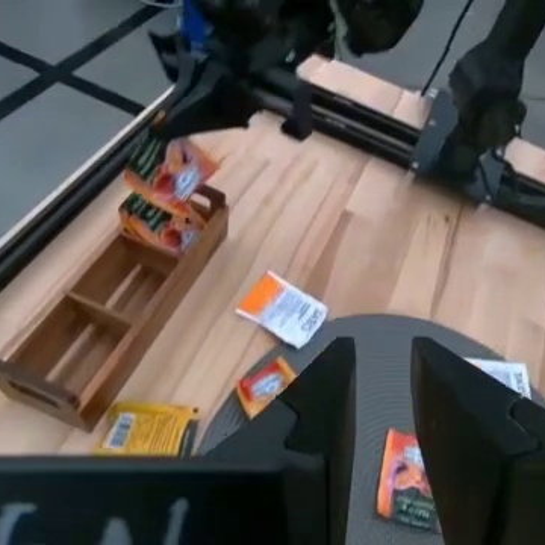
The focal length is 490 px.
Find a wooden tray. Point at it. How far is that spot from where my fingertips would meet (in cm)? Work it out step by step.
Where the fingertips would meet: at (385, 362), depth ≈ 11.0 cm
Wooden tray: at (68, 365), depth ≈ 41.7 cm
Ahead = object depth - fingertip depth = 41.7 - 11.0 = 30.7 cm
Right of the fingertips ≈ -24.2 cm
Down from the fingertips ≈ 5.7 cm
Distance = √(ahead² + right² + down²) = √(30.7² + (-24.2)² + 5.7²) = 39.5 cm
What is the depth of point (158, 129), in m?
0.398
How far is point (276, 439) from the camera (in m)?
0.063
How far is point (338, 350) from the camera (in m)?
0.098
